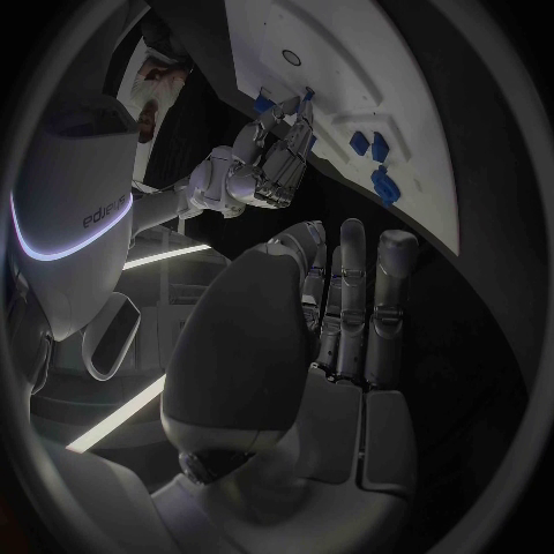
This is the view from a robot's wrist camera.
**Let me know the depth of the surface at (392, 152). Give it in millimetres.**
127 mm.

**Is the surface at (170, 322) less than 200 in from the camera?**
Yep.

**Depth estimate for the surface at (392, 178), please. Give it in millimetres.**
189 mm.

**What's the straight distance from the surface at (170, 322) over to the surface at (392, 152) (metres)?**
2.746 m.

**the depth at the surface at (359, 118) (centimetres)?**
12.6 cm.

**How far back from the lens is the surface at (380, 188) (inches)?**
8.7 in.

